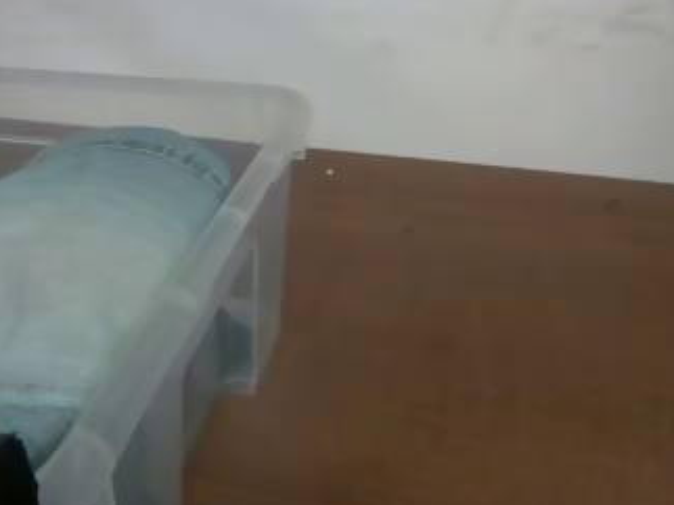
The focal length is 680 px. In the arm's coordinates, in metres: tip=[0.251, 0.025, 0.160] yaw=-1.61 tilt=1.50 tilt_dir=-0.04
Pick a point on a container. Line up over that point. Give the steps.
Container: pixel (208, 309)
Going straight down, the gripper lands: below the image
Offset right in the image ≈ -0.046 m
Offset up in the image ≈ 0.105 m
Image right, in the arm's axes = (cos(yaw), sin(yaw)) = (cos(-1.61), sin(-1.61)) = (-0.039, -0.999)
Image up, in the arm's axes = (-sin(yaw), cos(yaw)) = (0.999, -0.039)
Move = offset right * image right + offset up * image up = -0.046 * (-0.039, -0.999) + 0.105 * (0.999, -0.039) = (0.107, 0.042) m
New position = tip + move = (0.251, 0.025) + (0.107, 0.042) = (0.358, 0.067) m
Length of the move = sqrt(0.107^2 + 0.042^2) = 0.115 m
Lined up to begin with (within 0.02 m)? 0.115 >= 0.02, so no
